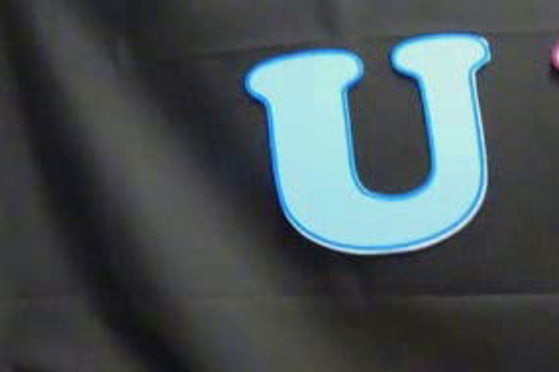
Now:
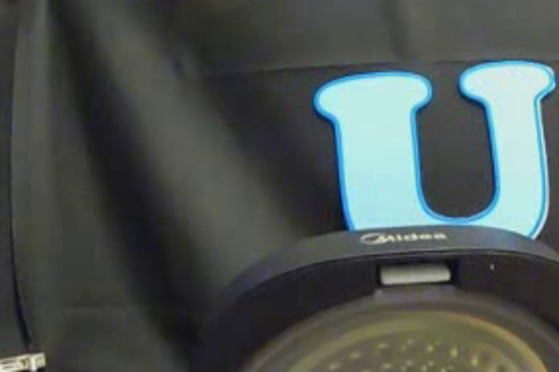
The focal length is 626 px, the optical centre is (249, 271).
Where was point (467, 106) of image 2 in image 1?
[400, 81]
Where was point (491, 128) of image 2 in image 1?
[425, 102]
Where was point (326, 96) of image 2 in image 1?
[257, 78]
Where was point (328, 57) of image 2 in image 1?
[260, 39]
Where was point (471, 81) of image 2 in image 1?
[404, 56]
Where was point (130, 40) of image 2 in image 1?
[69, 31]
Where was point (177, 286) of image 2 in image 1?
[115, 274]
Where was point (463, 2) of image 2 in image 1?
out of view
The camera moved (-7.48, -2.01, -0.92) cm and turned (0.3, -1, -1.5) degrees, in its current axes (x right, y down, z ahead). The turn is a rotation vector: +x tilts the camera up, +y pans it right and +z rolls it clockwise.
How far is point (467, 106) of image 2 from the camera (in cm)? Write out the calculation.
In image 1: (400, 81)
Lens distortion: too large to triangulate
Depth by eye ≈ 77.4 cm
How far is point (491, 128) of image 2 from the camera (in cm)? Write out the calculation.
In image 1: (425, 102)
Lens distortion: too large to triangulate
Depth by eye ≈ 76.4 cm
